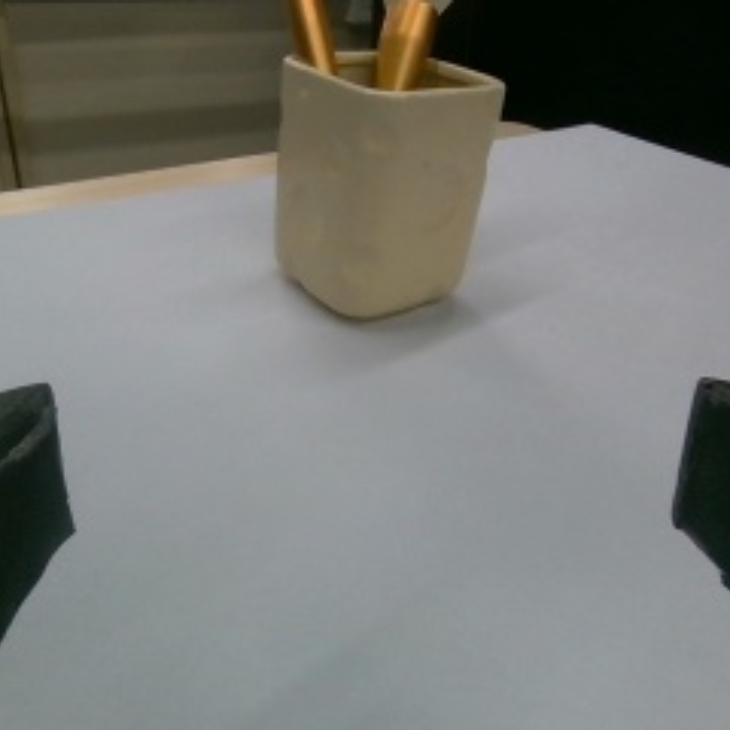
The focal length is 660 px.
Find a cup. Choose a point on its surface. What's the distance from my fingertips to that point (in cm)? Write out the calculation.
Where the fingertips would meet: pixel (361, 408), depth ≈ 11.4 cm
Cup: pixel (381, 150), depth ≈ 27.0 cm
Ahead = object depth − fingertip depth = 27.0 − 11.4 = 15.6 cm
Right of the fingertips ≈ 2.2 cm
Down from the fingertips ≈ -9.5 cm
Straight-line distance = √(ahead² + right² + down²) = √(15.6² + 2.2² + (-9.5)²) = 18.4 cm
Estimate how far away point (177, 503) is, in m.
0.22
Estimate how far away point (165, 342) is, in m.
0.30
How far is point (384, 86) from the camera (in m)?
0.32
